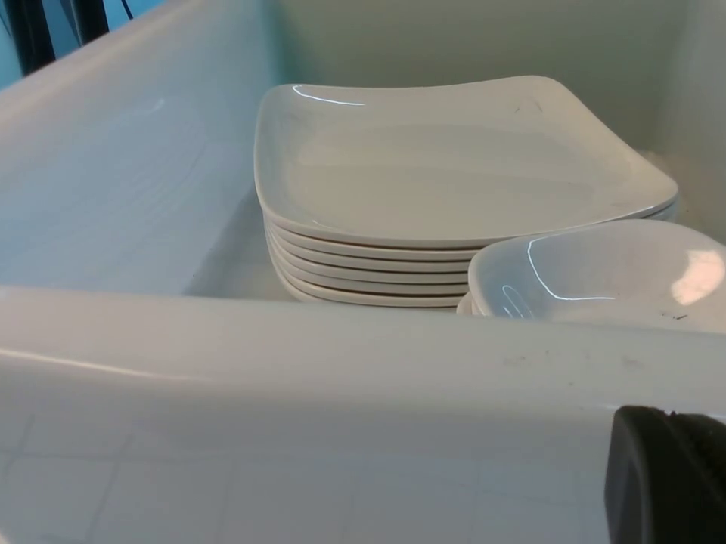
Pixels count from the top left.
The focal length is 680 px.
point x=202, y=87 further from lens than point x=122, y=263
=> Yes
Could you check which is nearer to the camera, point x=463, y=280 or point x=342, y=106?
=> Point x=463, y=280
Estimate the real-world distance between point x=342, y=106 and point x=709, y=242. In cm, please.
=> Around 31.0 cm
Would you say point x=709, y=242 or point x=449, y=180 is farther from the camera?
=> Point x=449, y=180
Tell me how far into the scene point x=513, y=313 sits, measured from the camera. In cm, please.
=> Around 28.6 cm
